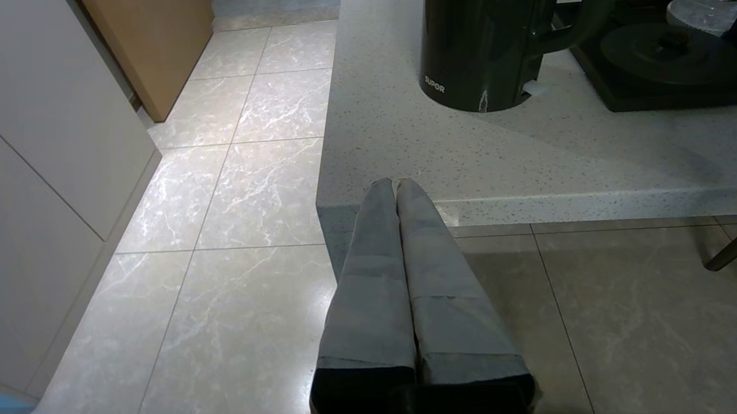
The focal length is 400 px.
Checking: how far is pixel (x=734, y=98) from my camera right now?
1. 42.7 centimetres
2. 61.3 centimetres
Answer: 1
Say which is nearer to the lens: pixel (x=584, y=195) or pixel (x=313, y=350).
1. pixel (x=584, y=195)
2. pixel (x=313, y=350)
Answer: 1
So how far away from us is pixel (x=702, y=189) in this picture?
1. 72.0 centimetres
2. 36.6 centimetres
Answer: 2
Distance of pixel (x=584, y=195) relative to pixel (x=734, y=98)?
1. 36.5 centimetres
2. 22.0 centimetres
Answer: 2
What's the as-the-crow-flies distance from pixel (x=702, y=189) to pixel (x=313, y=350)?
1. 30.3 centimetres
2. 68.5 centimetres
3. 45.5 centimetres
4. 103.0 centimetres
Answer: 4
